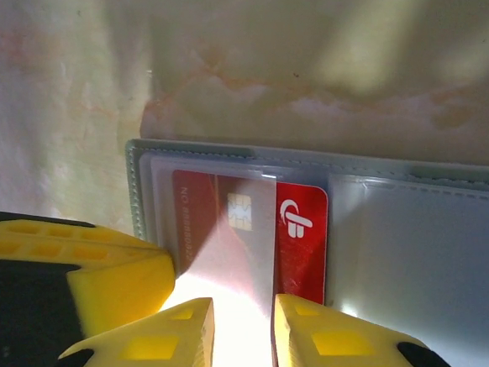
**sideways move needed to align with the card holder at (x=416, y=238)?**
Estimate: 40 mm to the right.

**In the wrist-mounted camera's frame, is an up or a down shift needed to point at the card holder at (x=416, y=238)?**
Shift up, then it points at the card holder at (x=416, y=238).

